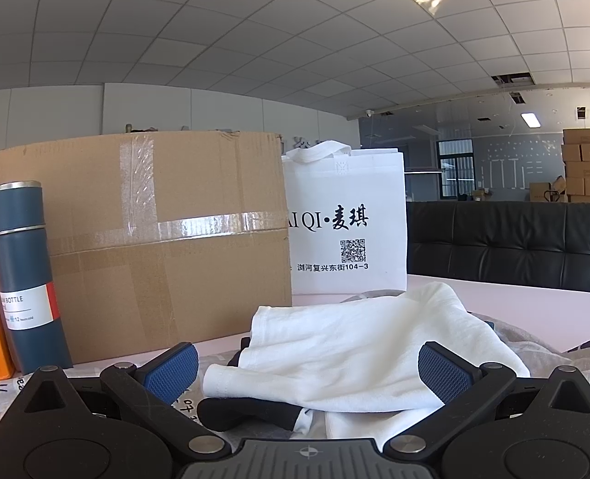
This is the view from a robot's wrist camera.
Q: For this image, determine the depth of the surface at [387, 471].
(A) 0.05m
(B) 0.07m
A: (A) 0.05m
Q: Could you tell me how far apart the surface at [361, 130] and the surface at [298, 46] really are?
(A) 5.70m
(B) 3.05m
(C) 10.67m
A: (B) 3.05m
Q: Quick one: the surface at [361, 130] or the surface at [379, 27], which is farther out from the camera?
(A) the surface at [361, 130]
(B) the surface at [379, 27]
A: (A) the surface at [361, 130]
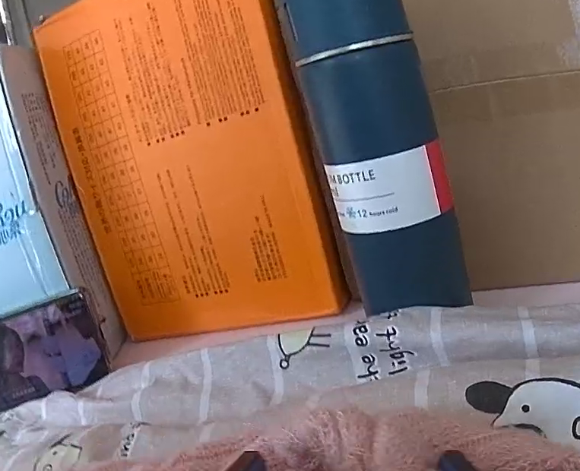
Q: For this image, determine the depth of the surface at [2, 260].
(A) 0.40m
(B) 0.09m
(C) 0.14m
(D) 0.24m
A: (A) 0.40m
Q: Could you tell me how far apart the surface at [405, 264] and the surface at [55, 415] really are?
(A) 0.12m
(B) 0.24m
A: (B) 0.24m
Q: Quick one: the surface at [523, 461] or the surface at [457, 53], which is farther out from the camera?
(A) the surface at [523, 461]
(B) the surface at [457, 53]
A: (B) the surface at [457, 53]
